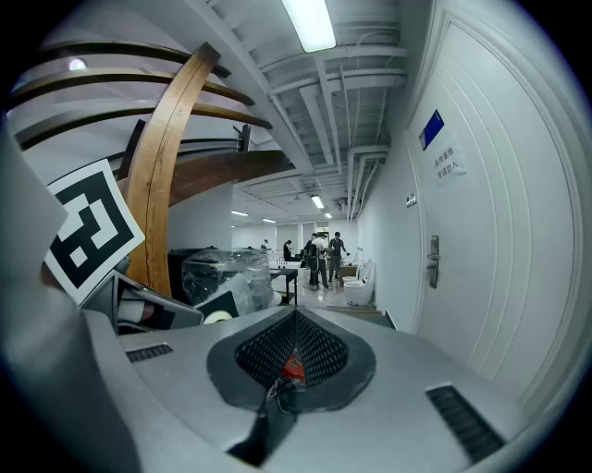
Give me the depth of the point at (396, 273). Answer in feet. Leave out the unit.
4.8
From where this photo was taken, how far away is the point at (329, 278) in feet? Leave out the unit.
13.3
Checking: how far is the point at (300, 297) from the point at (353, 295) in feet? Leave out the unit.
4.0
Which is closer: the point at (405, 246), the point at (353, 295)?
point at (405, 246)
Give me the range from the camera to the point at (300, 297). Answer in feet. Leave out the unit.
10.4
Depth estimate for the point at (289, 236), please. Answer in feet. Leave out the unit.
15.6
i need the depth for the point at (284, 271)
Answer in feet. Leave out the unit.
9.1
